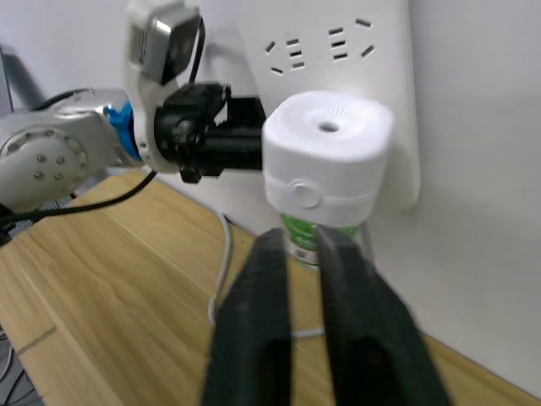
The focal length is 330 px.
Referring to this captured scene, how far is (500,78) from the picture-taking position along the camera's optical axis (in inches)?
6.63

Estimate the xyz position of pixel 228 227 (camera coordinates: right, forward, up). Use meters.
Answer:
(-0.059, 0.480, -0.033)

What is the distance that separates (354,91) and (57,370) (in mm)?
426

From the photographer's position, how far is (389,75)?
17.2 cm

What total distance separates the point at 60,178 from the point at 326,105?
0.187 meters

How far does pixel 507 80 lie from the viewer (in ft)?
0.548

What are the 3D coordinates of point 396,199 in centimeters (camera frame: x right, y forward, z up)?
(8.9, 23.0, 0.4)

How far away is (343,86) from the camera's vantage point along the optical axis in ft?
0.620

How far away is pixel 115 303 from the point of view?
42.4cm

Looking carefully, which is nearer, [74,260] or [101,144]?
[101,144]

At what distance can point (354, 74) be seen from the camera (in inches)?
7.15

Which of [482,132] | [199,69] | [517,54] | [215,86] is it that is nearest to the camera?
[517,54]

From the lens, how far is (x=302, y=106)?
0.581 ft

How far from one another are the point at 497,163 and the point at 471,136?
0.077ft

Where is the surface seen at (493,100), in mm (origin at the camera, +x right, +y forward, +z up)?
(123, 177, 58)

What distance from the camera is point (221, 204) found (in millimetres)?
485

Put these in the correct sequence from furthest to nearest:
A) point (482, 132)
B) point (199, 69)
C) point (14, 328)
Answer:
1. point (14, 328)
2. point (199, 69)
3. point (482, 132)

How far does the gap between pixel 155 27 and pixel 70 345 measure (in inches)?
15.06

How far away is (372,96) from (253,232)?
318mm

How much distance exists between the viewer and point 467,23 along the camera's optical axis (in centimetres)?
16.1

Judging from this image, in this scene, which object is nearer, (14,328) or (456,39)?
(456,39)

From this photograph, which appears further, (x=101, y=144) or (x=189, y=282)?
(x=189, y=282)

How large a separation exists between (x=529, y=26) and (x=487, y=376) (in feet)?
0.932
